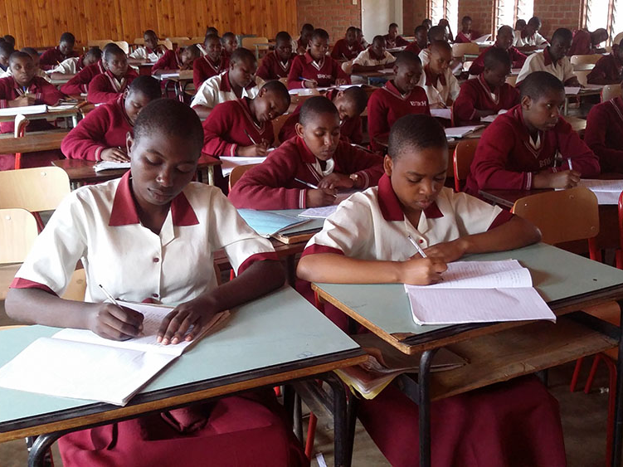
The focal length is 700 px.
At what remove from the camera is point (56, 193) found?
9.01ft

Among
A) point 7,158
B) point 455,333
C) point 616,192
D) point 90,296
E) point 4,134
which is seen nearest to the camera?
point 455,333

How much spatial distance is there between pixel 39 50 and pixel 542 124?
10.4 metres

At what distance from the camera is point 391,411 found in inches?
64.4

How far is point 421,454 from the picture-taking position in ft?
4.99

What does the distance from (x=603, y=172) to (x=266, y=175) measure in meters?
1.64

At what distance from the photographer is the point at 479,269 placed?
1685mm

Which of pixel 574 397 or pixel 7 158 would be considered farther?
pixel 7 158

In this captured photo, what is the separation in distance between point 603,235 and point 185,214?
1.72 meters

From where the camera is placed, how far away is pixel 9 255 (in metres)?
2.24

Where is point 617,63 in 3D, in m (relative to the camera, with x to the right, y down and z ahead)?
(3.04, -1.69, 6.84)

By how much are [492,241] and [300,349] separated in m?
0.75

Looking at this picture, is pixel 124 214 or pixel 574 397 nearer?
pixel 124 214

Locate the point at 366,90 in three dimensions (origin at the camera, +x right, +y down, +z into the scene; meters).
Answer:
(0.49, -1.28, 6.27)

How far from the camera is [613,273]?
168 centimetres

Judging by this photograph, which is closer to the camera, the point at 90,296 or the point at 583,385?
the point at 90,296

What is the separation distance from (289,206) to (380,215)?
0.68m

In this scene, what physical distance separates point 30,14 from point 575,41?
848 cm

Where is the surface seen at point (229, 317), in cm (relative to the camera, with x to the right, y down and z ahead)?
(-17, 18, 148)

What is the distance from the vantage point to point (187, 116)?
1605 mm

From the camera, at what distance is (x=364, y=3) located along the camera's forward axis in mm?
13850

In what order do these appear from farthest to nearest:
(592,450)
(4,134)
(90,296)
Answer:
(4,134) → (592,450) → (90,296)

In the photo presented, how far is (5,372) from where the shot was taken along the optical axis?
1.22m
